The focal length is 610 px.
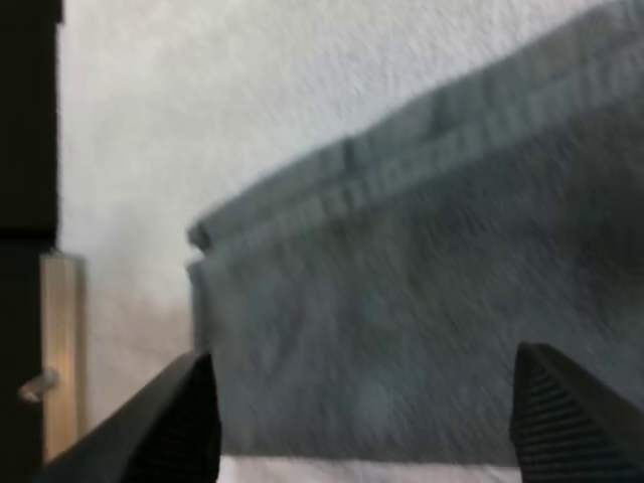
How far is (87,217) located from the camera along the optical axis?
55.2cm

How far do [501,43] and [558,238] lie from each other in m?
0.077

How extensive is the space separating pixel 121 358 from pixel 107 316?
42 mm

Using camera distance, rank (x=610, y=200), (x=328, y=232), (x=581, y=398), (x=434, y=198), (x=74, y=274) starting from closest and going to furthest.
(x=581, y=398) < (x=610, y=200) < (x=434, y=198) < (x=328, y=232) < (x=74, y=274)

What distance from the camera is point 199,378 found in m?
0.103

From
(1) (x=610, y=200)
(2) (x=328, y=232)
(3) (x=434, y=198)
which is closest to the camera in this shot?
(1) (x=610, y=200)

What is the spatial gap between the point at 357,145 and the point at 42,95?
0.481m

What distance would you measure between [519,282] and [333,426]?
13.0 cm

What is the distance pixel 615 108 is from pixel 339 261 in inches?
5.64

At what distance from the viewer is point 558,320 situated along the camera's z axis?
217mm

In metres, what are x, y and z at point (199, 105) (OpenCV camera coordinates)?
(-0.084, -0.095, 0.400)

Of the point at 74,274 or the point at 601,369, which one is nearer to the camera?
the point at 601,369

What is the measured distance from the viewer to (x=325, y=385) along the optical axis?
31.2 cm

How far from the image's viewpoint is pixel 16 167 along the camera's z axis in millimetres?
660

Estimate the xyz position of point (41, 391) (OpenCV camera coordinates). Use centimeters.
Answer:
(-28.6, 14.1, 61.6)

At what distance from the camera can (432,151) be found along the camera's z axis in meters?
0.257

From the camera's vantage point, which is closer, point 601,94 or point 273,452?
point 601,94

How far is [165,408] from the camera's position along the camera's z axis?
88 mm

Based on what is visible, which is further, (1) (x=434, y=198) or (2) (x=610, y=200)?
(1) (x=434, y=198)

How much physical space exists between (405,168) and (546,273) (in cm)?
7.9

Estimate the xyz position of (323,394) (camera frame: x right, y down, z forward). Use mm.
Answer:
(-3, 74, 314)

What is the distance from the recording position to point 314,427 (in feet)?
1.048

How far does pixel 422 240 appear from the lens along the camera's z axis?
0.859 feet
